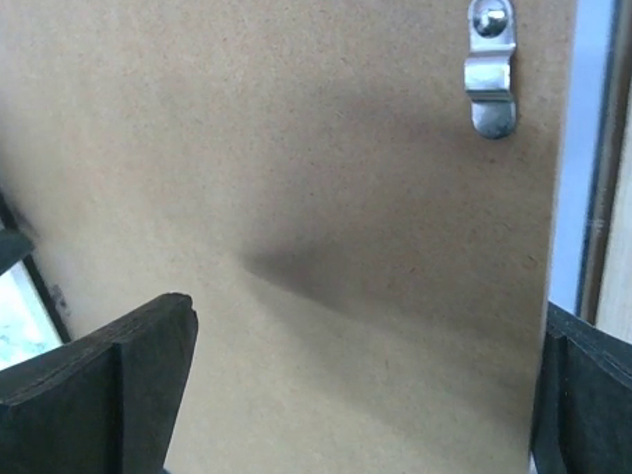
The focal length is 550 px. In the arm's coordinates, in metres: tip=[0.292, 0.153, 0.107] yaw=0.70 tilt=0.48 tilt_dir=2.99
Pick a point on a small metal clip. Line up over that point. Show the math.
Small metal clip: pixel (491, 13)
Where the gripper would land: (354, 294)
Gap right in the image ≈ 0.033 m
Gap up in the image ≈ 0.077 m
Image right, in the arm's axes = (cos(yaw), sin(yaw)) = (cos(0.70), sin(0.70)) = (0.765, 0.644)
Image up, in the arm's axes = (-sin(yaw), cos(yaw)) = (-0.644, 0.765)
Move = gap right × image right + gap up × image up = 0.033 × (0.765, 0.644) + 0.077 × (-0.644, 0.765) = (-0.024, 0.080) m
Target = tip + move = (0.292, 0.153) + (-0.024, 0.080) = (0.268, 0.233) m
Length of the move = √((-0.024)² + 0.080²) = 0.084 m
Lined up to begin with (within 0.02 m)? 0.084 ≥ 0.02, so no
